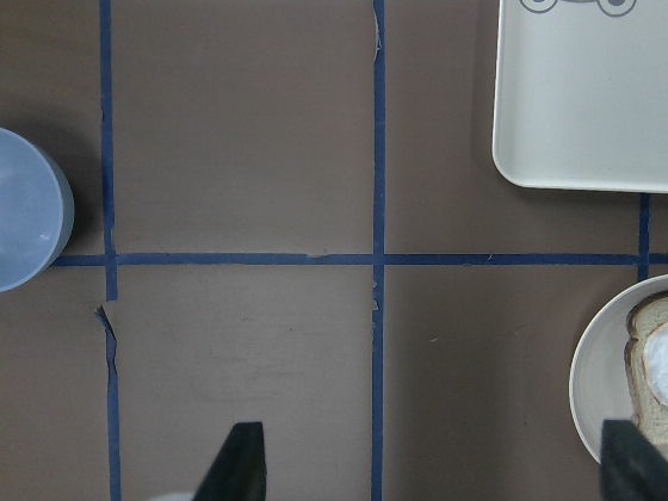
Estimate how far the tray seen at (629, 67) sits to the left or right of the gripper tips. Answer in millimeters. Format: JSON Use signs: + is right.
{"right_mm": 201}
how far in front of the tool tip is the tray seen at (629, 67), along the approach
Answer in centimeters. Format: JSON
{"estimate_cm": 35.1}
